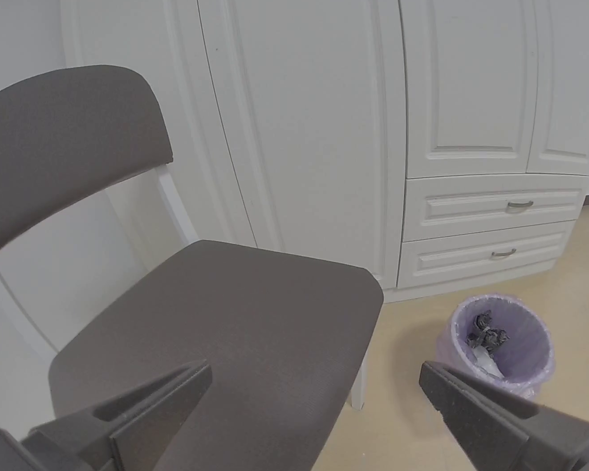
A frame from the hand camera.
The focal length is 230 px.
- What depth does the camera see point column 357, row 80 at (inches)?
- ~16.4 in.
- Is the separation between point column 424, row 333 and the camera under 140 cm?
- Yes.
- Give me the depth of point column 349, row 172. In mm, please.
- ~519 mm.
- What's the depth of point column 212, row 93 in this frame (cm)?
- ~44.0 cm.
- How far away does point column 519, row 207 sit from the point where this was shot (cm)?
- ~50.4 cm.
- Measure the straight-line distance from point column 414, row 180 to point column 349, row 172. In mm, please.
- ~165 mm.
